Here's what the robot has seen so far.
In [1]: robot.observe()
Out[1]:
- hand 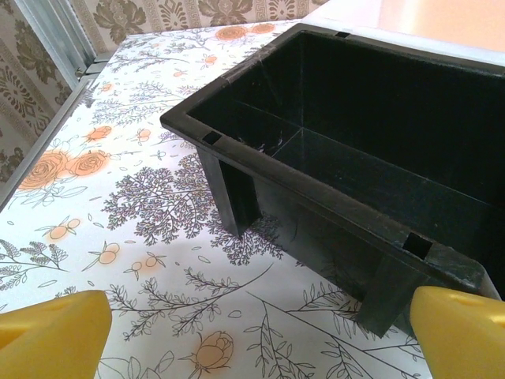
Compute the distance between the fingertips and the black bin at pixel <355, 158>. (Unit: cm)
16 cm
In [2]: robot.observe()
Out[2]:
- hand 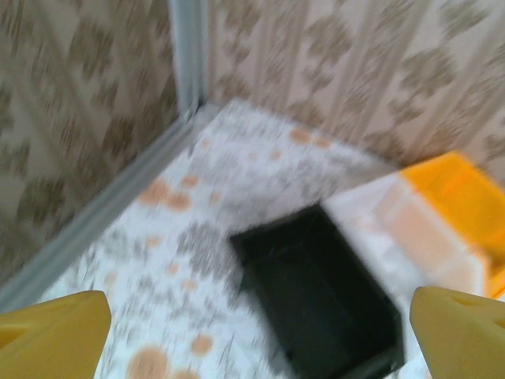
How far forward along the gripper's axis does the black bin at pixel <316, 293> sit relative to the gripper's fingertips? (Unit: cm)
21 cm
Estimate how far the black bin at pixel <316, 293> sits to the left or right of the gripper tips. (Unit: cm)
7 cm right
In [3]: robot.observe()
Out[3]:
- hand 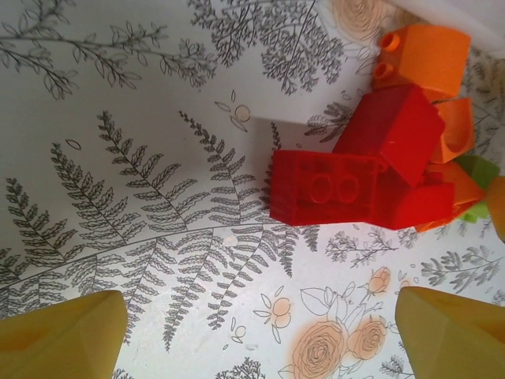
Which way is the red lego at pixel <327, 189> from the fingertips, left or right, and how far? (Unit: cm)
3 cm right
